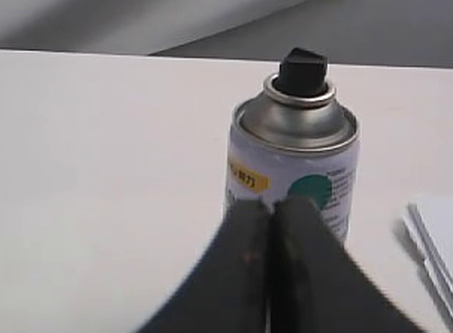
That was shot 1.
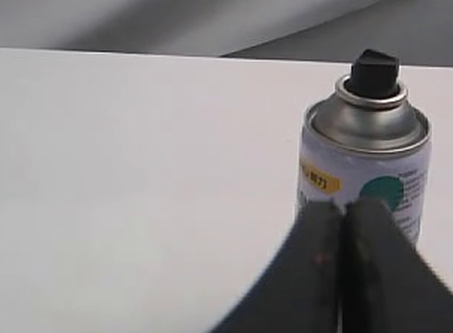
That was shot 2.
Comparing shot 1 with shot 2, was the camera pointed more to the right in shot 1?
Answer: Yes
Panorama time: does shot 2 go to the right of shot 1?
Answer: No
